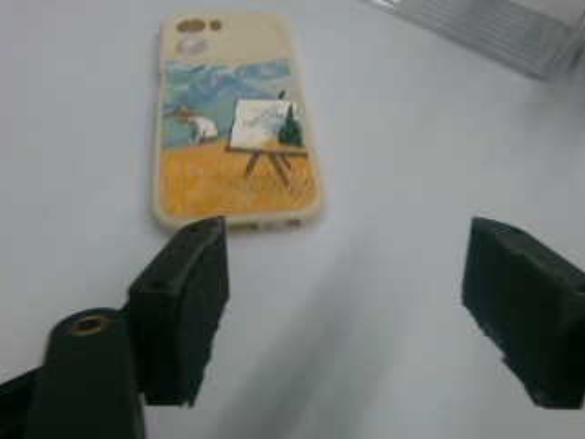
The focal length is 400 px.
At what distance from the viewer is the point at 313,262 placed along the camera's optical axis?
19.0cm

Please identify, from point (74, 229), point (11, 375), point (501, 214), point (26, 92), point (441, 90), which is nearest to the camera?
point (11, 375)

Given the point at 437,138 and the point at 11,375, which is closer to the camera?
the point at 11,375

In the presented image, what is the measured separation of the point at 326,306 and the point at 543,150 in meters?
0.177

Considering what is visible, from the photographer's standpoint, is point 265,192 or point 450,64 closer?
point 265,192

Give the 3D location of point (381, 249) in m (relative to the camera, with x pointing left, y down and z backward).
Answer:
(-0.045, 0.015, -0.196)

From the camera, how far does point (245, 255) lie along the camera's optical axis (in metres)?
0.190

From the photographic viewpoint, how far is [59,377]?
5.6 cm

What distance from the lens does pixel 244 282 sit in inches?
7.18

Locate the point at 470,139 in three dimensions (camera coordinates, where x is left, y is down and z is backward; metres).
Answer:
(-0.112, -0.050, -0.242)

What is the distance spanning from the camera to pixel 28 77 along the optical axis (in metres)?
0.241

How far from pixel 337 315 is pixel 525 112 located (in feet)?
0.649

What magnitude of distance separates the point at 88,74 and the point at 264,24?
11.7 centimetres

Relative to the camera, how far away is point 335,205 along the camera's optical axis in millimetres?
209

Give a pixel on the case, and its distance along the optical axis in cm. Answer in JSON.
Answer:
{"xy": [236, 117], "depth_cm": 22.2}

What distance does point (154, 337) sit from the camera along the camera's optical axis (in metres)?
0.070

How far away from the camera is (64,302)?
0.565 ft
